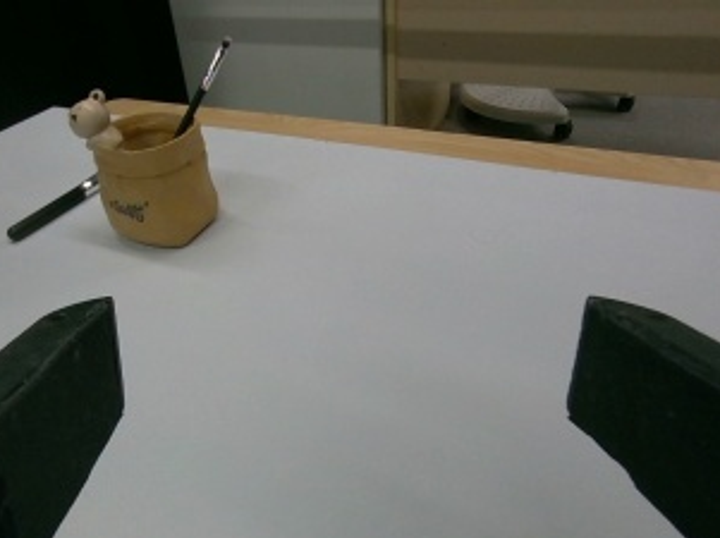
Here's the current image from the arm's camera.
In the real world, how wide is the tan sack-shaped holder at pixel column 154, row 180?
Close to 77 mm.

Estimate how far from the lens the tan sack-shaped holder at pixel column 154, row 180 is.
About 343 mm from the camera.

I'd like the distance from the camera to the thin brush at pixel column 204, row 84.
Its depth is about 359 mm.

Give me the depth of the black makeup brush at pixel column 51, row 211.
Around 431 mm.

